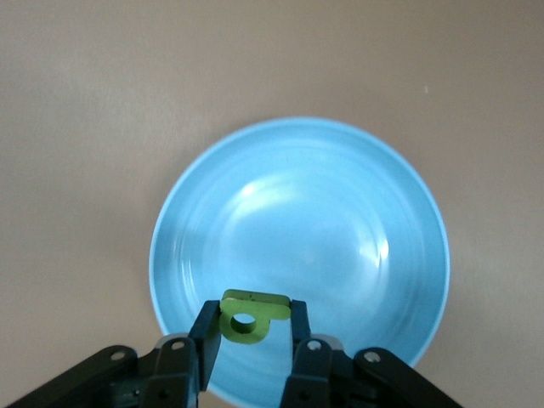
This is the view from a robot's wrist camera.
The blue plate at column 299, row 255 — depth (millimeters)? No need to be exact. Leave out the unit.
239

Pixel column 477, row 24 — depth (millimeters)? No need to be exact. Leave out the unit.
241

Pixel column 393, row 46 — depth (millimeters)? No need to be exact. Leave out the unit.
239

